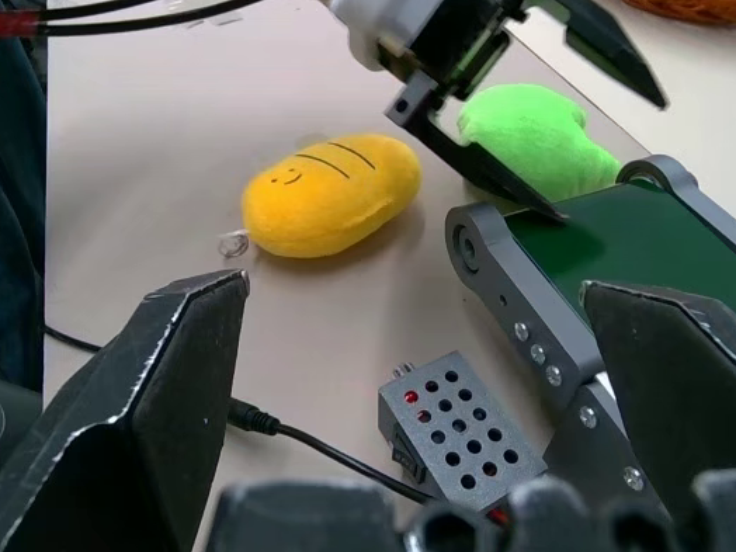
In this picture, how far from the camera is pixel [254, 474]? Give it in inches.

9.4 in

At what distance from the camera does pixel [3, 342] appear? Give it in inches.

27.3 in

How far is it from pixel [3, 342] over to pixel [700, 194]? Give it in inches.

30.0 in

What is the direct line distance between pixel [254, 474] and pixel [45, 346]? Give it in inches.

5.3 in

